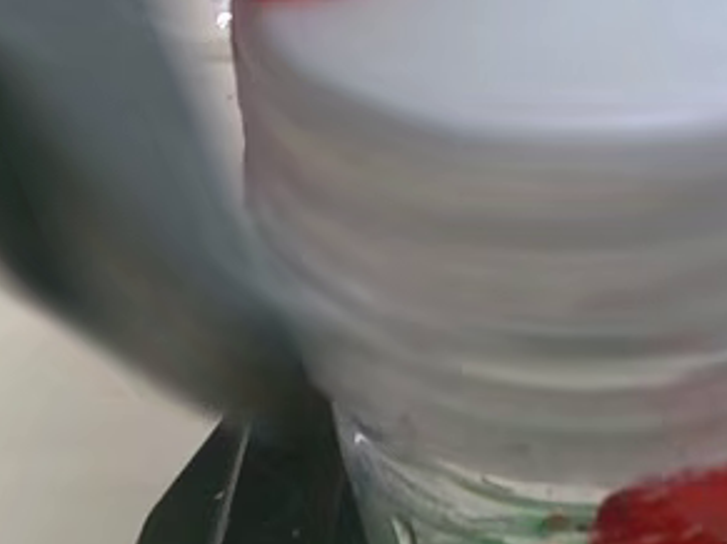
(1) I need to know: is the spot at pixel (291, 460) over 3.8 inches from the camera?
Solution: No.
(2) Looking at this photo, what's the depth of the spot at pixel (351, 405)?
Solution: Approximately 2.3 inches.
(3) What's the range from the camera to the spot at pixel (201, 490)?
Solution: Approximately 2.6 inches.
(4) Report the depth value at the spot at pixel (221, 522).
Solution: Approximately 2.4 inches.
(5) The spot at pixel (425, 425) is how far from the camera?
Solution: Approximately 2.2 inches.
